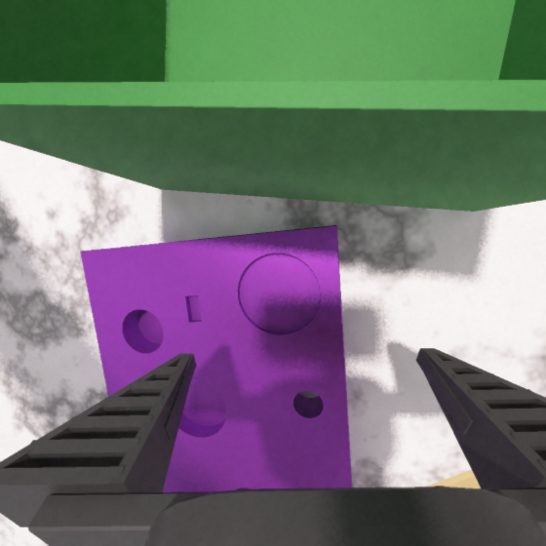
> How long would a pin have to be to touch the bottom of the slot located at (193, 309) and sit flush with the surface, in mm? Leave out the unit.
4
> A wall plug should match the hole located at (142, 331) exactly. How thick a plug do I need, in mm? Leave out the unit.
27
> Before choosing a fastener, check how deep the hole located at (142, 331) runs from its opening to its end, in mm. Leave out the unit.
13
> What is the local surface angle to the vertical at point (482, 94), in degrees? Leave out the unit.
90
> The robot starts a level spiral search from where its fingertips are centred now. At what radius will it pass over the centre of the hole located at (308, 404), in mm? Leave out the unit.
44
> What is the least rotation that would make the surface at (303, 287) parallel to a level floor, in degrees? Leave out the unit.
0
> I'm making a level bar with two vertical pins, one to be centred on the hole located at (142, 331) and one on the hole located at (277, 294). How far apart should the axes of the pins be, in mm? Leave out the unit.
84
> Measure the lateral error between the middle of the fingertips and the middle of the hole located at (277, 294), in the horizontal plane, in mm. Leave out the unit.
23
